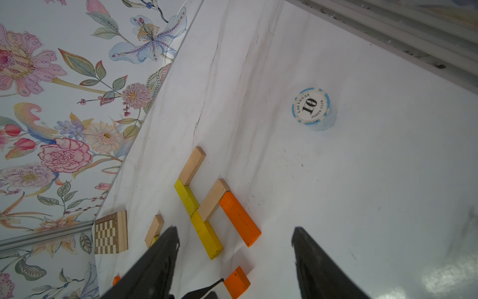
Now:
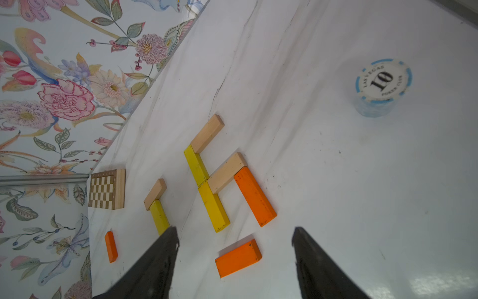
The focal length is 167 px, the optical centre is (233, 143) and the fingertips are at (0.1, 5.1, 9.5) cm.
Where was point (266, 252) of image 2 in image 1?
[257, 272]
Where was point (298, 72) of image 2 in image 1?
[258, 100]
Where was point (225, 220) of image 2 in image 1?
[217, 246]
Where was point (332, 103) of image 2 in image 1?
[289, 123]
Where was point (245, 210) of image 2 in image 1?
[233, 234]
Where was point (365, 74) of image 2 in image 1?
[297, 102]
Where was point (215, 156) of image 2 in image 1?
[202, 185]
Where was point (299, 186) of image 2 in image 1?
[275, 202]
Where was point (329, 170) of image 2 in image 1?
[297, 183]
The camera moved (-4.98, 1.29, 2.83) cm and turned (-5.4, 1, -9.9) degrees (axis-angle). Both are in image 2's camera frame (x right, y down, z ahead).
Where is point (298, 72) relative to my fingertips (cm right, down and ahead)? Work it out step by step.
In image 1: (258, 100)
Lens distortion: small
Corrected for the turn = (258, 100) rotated by (5.4, -1, 9.9) degrees = (264, 88)
Disparity in x = 264 - 298 = -34 px
Pixels from centre = 264 - 233 = 31 px
Depth = (focal length × move right - pixels from centre × move ahead) / disparity = (167 × (-4.98) - 31 × 2.83) / (-34) = (-831.66 - 87.73) / (-34) = -919.39 / (-34) = 27.0 cm
Right of the camera ≈ 10.6 cm
Down from the camera ≈ -10.7 cm
Offset = (right, down, depth) - fingertips = (10.6, -10.7, 27.0) - (0.1, 5.1, 9.5) = (10.5, -15.8, 17.5) cm
Between the fingers? no
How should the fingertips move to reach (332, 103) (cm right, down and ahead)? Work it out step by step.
In image 1: (289, 123)
Lens distortion: small
Corrected for the turn = (289, 123) rotated by (5.4, -1, 9.9) degrees = (290, 117)
Disparity in x = 290 - 332 = -42 px
Pixels from centre = 290 - 233 = 57 px
Depth = (focal length × move right - pixels from centre × move ahead) / disparity = (167 × (-4.98) - 57 × 2.83) / (-42) = (-831.66 - 161.31) / (-42) = -992.97 / (-42) = 23.6 cm
Right of the camera ≈ 14.1 cm
Down from the camera ≈ -5.3 cm
Offset = (right, down, depth) - fingertips = (14.1, -5.3, 23.6) - (0.1, 5.1, 9.5) = (14.0, -10.4, 14.1) cm
Between the fingers? no
